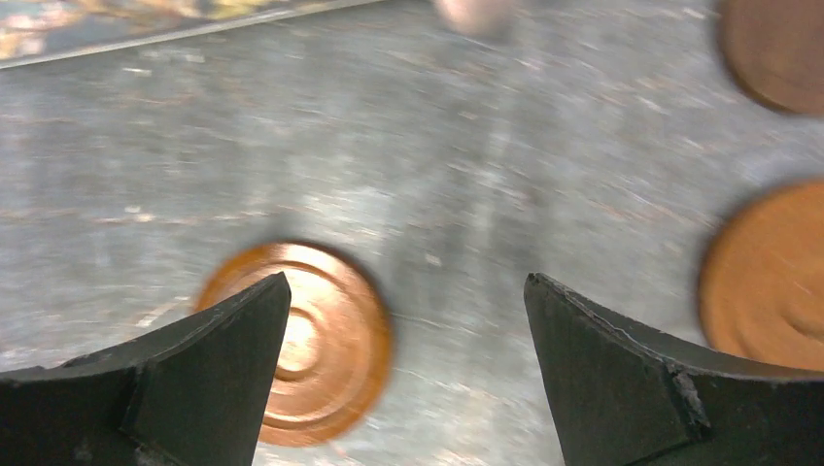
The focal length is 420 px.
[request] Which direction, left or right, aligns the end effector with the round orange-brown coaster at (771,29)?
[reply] right
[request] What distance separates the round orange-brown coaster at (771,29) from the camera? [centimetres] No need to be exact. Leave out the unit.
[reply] 19
